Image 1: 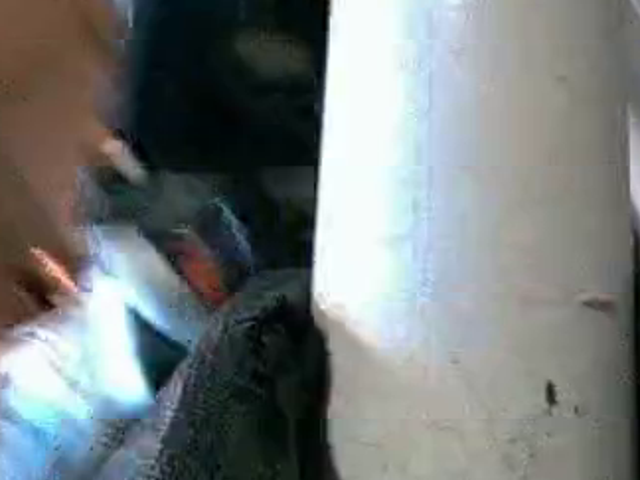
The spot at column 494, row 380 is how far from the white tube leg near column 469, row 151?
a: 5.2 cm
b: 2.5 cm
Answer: b: 2.5 cm
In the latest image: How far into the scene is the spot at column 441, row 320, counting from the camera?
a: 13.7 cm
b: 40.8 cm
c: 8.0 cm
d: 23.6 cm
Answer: c: 8.0 cm
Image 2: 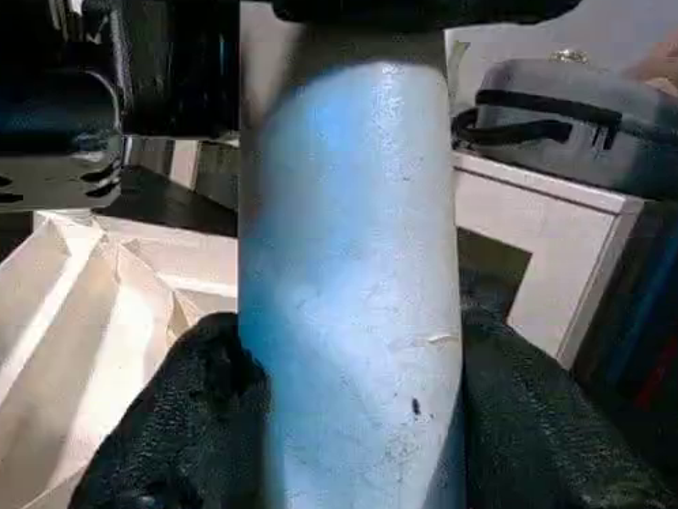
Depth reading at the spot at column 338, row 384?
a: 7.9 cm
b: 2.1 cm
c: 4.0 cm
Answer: a: 7.9 cm
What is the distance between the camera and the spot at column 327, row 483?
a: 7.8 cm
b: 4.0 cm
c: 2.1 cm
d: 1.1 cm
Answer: a: 7.8 cm
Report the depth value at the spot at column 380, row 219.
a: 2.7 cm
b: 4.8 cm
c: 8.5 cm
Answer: c: 8.5 cm
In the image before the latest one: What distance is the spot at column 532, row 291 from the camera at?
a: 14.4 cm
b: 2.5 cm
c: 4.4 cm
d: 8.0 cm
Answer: d: 8.0 cm
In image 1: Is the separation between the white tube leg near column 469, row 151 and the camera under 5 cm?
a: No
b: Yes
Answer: a: No
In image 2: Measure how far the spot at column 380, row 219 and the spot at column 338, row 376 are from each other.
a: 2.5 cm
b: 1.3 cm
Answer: a: 2.5 cm
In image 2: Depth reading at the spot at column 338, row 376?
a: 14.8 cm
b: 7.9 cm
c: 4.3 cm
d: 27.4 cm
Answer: b: 7.9 cm
